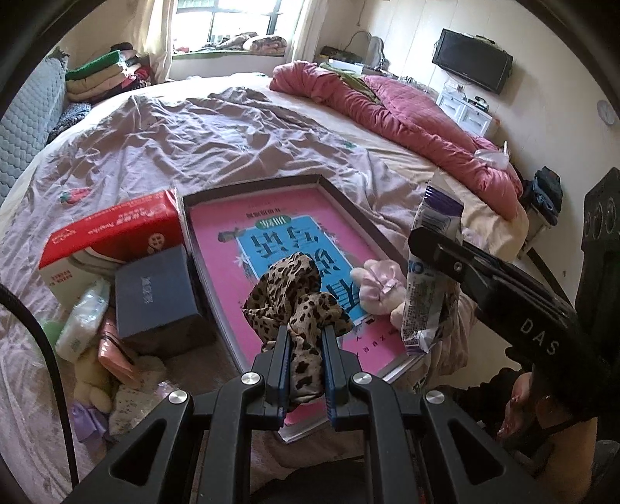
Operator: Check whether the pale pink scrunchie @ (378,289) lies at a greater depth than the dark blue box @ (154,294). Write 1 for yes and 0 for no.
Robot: 1
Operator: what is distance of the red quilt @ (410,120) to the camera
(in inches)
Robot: 26.3 in
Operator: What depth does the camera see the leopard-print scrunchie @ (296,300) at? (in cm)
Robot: 12.8 cm
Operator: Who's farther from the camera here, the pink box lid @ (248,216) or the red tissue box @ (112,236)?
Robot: the pink box lid
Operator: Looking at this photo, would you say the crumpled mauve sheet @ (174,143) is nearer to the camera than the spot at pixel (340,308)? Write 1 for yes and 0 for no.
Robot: 0
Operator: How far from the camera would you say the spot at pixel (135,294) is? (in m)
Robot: 0.158 m
